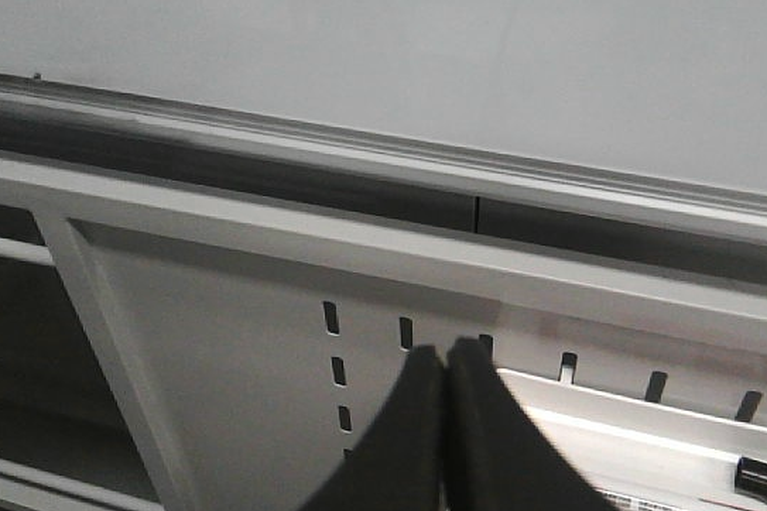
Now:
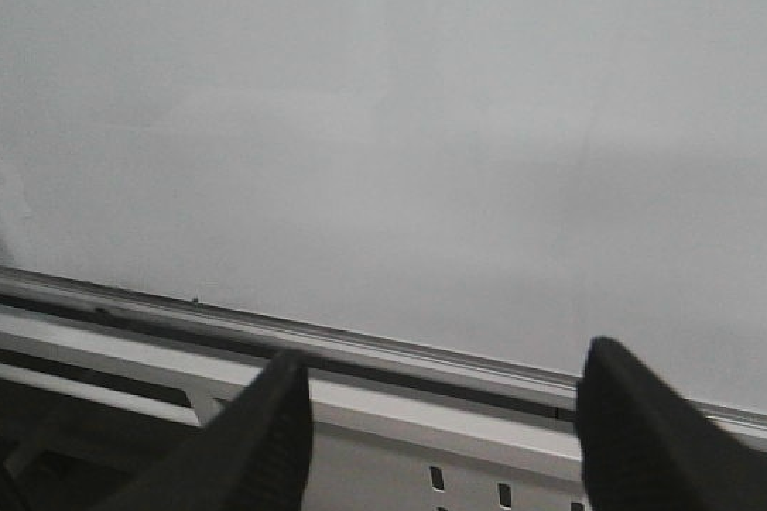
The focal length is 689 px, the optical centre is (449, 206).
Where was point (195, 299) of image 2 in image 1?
[37, 75]
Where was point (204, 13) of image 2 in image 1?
out of view
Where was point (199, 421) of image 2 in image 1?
[53, 257]
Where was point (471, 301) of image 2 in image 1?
[372, 55]
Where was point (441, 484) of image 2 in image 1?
[336, 326]
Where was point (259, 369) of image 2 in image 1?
[120, 177]
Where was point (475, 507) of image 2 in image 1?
[373, 351]
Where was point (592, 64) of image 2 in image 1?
out of view
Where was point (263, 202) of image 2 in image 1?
out of view
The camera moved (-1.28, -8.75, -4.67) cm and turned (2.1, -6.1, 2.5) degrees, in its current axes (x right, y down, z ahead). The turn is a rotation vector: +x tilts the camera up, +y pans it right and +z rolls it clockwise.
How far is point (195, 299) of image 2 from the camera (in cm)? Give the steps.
Match in image 1: (37, 75)
Lens distortion: small
Without the rotation = (37, 75) rotated by (-2.1, 6.1, -2.5) degrees = (129, 123)
Shift in y = 123 − 299 = -176 px
Pixels from centre = 123 − 206 = -83 px
Depth = (focal length × move down − pixels from centre × move ahead) ÷ shift = (689 × (-8.75) − (-83) × (-4.67)) ÷ (-176) = (-6028.75 − 387.61) ÷ (-176) = -6416.36 ÷ (-176) = 36.5 cm
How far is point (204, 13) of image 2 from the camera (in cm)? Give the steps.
Match in image 1: out of view, so can't triangulate
Depth by eye ≈ 25.8 cm
